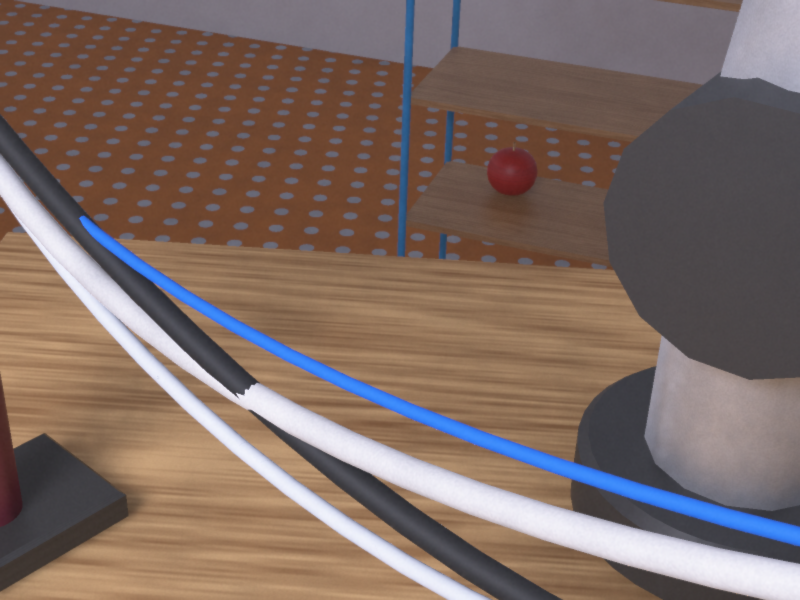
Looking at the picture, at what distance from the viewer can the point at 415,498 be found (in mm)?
514

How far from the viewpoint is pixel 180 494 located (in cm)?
51.1

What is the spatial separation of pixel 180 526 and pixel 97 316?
0.537ft

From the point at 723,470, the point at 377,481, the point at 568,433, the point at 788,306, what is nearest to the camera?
the point at 377,481

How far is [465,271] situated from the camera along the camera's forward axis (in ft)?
2.200

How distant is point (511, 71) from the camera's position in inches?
56.48

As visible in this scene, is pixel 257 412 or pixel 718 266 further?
pixel 718 266

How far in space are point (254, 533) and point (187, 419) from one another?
8.1cm

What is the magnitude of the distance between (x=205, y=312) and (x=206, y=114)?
2.176 meters

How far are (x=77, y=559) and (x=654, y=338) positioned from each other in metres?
0.299

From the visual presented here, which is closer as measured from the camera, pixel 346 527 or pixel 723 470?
pixel 346 527

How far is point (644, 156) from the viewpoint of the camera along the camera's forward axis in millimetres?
402

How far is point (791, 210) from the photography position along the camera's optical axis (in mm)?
380

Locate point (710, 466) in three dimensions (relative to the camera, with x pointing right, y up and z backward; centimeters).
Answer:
(11.4, -6.1, -45.9)

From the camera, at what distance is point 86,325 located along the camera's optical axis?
615 mm

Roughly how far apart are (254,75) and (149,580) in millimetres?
2229

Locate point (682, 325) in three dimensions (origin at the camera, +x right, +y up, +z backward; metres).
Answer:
(0.095, -0.009, -0.421)

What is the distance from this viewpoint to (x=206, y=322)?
62.0 centimetres

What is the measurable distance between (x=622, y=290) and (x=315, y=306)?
0.162m

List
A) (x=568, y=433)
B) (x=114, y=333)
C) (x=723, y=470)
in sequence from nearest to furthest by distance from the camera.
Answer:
(x=114, y=333), (x=723, y=470), (x=568, y=433)

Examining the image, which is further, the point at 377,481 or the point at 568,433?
the point at 568,433

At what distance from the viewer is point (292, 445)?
30.8 centimetres

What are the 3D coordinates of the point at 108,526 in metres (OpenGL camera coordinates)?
(-0.114, -0.089, -0.490)
